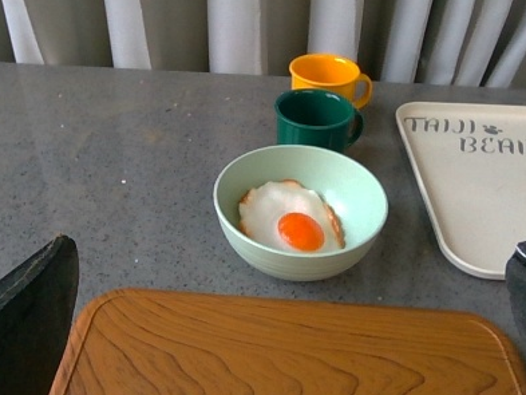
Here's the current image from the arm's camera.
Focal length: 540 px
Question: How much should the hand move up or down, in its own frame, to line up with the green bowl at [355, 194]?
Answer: down: 18.2 centimetres

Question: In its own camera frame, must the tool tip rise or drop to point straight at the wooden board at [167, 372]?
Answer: down

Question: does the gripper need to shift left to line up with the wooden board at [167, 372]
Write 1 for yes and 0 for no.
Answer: 1

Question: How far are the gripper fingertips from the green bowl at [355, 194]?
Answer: 33.9 centimetres

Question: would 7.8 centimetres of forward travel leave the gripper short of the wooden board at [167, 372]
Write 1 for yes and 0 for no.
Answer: 1

